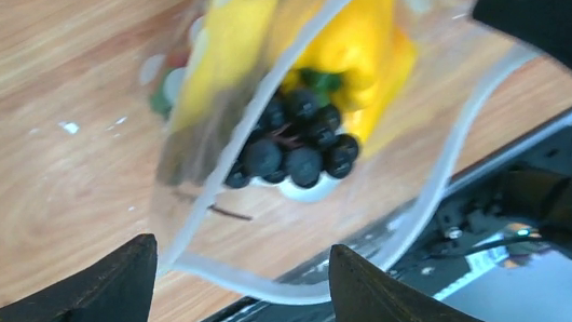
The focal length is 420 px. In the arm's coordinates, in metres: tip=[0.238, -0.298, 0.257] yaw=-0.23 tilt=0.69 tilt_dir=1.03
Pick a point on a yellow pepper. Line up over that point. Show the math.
Yellow pepper: at (362, 47)
Going straight down, the gripper lands at: (178, 158)
Error right in the image ≈ 0.076 m
Error up in the image ≈ 0.079 m
Image right, in the arm's axes = (cos(yaw), sin(yaw)) = (cos(-0.23), sin(-0.23)) = (0.974, -0.228)
Image up, in the arm's axes = (-sin(yaw), cos(yaw)) = (0.228, 0.974)
Move = error right · image right + error up · image up = 0.076 · (0.974, -0.228) + 0.079 · (0.228, 0.974) = (0.092, 0.060) m
Target = tip + move = (0.238, -0.298) + (0.092, 0.060) = (0.330, -0.238) m
Length of the move = √(0.092² + 0.060²) = 0.110 m
Lined up before moving (within 0.02 m)? 0.110 ≥ 0.02, so no
